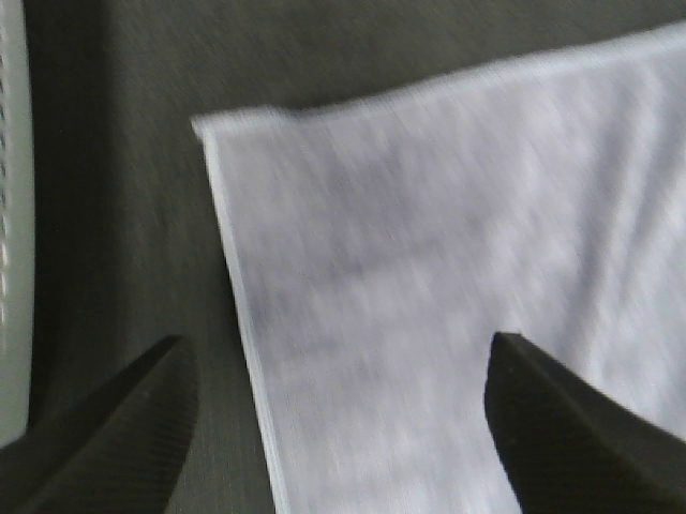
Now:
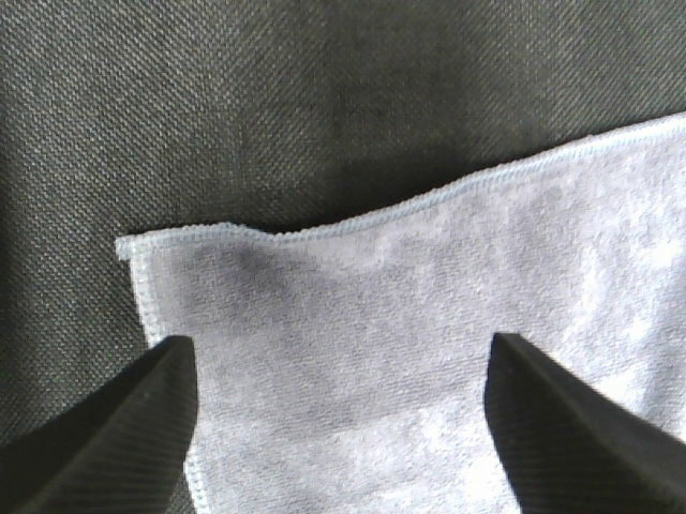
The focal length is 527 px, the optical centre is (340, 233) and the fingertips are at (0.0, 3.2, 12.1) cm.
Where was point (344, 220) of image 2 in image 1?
[352, 105]
